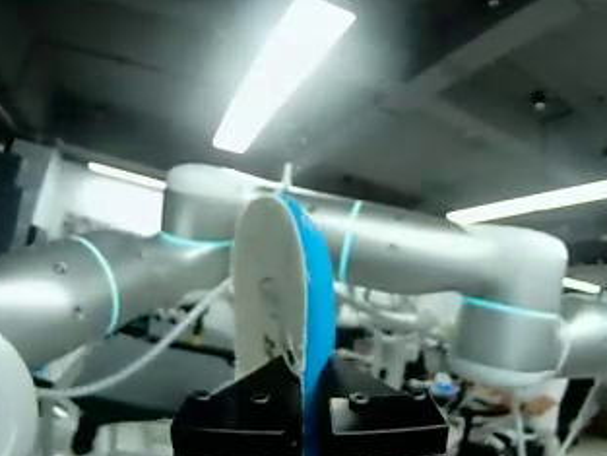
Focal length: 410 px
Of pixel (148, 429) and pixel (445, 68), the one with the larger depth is pixel (445, 68).
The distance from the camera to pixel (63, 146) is 444 cm.
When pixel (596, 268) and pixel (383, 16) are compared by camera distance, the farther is pixel (596, 268).
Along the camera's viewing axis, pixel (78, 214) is 455 cm out.
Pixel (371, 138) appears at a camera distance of 377 cm.
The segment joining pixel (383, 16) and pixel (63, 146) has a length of 413 cm.
